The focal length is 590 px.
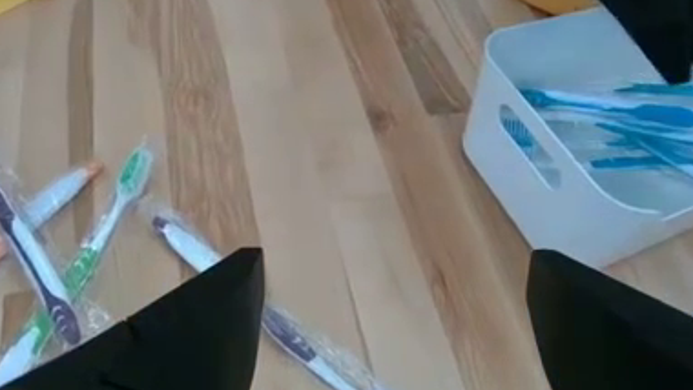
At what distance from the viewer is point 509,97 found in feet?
1.075

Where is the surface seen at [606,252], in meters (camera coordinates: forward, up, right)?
(0.333, -0.032, 0.145)

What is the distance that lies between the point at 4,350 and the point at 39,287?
0.033 metres

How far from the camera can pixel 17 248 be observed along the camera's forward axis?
30.8 cm

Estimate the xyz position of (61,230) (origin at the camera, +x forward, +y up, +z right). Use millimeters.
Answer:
(328, -20, -159)

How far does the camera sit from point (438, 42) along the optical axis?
46.5 centimetres

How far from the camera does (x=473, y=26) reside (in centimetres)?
48.3

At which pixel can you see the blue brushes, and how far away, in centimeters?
(688, 135), 34.3 centimeters

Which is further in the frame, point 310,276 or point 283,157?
point 283,157

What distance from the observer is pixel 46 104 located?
378mm

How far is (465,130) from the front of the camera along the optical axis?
0.388 metres

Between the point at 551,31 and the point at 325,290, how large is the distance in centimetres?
21.1

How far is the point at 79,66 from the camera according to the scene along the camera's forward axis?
1.316ft

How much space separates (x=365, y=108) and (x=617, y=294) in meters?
0.337

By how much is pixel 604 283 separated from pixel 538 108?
0.306 meters

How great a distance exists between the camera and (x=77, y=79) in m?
0.394

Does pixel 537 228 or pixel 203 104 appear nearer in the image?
pixel 537 228

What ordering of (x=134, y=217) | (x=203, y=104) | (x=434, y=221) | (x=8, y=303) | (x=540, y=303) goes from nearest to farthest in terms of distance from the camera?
(x=540, y=303)
(x=8, y=303)
(x=134, y=217)
(x=434, y=221)
(x=203, y=104)
